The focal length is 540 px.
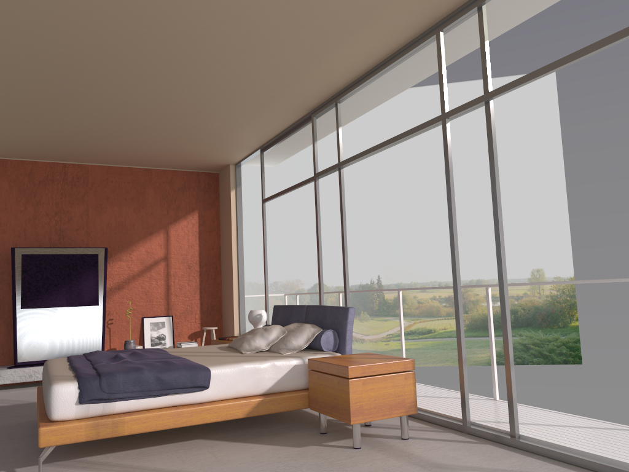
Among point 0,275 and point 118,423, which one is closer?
point 118,423

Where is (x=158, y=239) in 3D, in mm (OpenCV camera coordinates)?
(-2453, 53, 8546)

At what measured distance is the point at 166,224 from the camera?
28.3 ft

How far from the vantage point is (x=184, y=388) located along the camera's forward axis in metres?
3.89

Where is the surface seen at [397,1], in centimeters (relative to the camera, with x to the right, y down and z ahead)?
(60, -171, 397)

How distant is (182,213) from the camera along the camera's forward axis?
876 cm

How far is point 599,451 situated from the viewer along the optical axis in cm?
321

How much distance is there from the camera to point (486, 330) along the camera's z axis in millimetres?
23572

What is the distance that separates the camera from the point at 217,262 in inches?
352

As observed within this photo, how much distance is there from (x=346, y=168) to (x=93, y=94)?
20533 mm

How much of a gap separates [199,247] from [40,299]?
2.46 meters

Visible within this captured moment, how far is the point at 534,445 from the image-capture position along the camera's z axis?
11.3ft

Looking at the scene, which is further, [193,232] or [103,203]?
[193,232]

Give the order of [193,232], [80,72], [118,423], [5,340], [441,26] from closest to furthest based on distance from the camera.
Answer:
[118,423]
[441,26]
[80,72]
[5,340]
[193,232]

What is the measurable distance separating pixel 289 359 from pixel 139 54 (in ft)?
9.36

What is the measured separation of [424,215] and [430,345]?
227 inches

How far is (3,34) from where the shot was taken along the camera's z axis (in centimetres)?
421

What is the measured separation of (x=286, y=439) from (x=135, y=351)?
164cm

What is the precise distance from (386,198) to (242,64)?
67.3 ft

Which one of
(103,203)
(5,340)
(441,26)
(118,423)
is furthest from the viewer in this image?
(103,203)

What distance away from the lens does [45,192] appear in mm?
7889

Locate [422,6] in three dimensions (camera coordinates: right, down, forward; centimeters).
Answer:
(80, -171, 406)

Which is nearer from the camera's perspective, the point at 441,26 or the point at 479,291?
the point at 441,26
